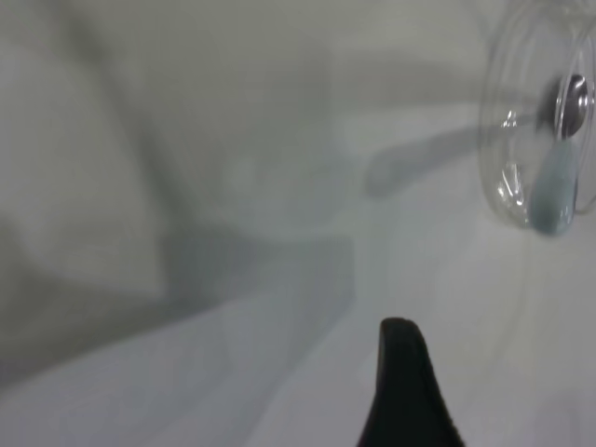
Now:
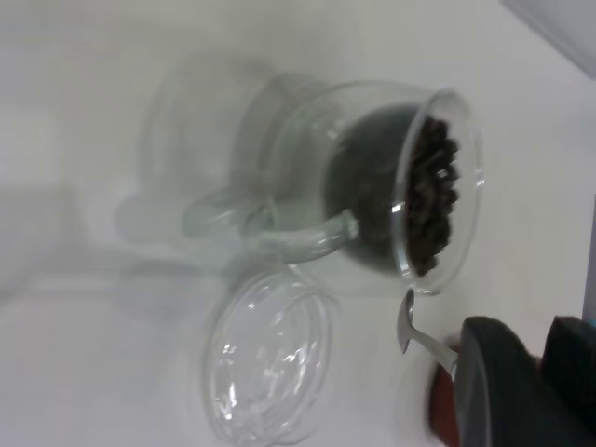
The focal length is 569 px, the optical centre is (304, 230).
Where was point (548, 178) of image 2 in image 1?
out of view
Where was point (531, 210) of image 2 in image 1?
out of view
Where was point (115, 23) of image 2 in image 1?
out of view
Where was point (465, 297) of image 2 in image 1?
out of view
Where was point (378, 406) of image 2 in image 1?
out of view
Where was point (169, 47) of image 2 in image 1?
out of view
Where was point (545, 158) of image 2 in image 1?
out of view
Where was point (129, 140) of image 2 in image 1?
out of view
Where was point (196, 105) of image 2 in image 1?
out of view
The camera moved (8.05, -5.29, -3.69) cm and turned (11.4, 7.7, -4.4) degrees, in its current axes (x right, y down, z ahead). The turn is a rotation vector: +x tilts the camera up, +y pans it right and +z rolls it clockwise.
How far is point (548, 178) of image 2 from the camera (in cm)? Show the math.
Match in image 1: out of view, so can't triangulate
Estimated depth ≈ 65.6 cm
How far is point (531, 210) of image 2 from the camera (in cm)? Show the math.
Match in image 1: out of view, so can't triangulate
Estimated depth ≈ 61.9 cm
